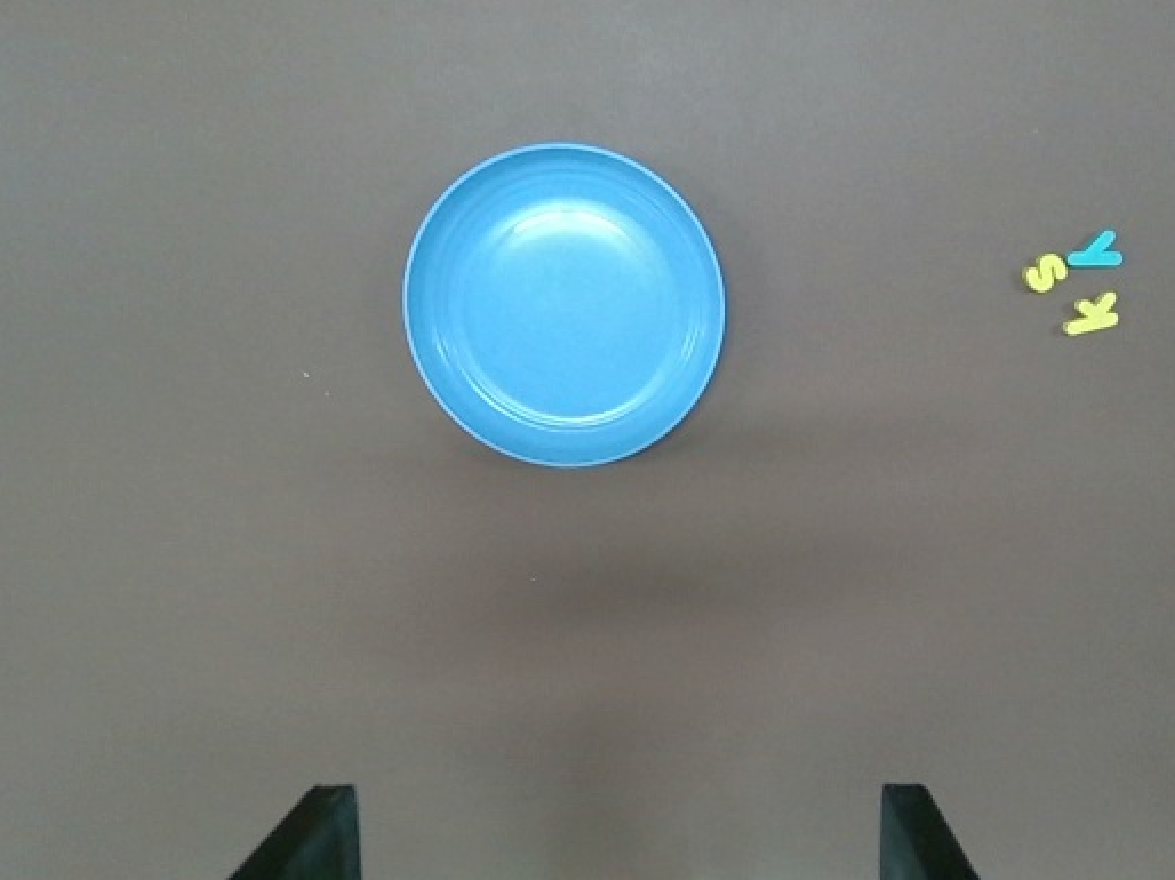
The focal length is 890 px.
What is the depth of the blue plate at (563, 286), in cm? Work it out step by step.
Real span ~ 19.6 cm
Edge pixels: (564, 145), (564, 465)
Span in pixels = 465 - 145 = 320 px
Distance = focal length * real span / span in pixels = 890 * 19.6 / 320 = 54.5 cm
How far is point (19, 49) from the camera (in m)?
0.522
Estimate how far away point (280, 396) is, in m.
0.580
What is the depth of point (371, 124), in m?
0.535
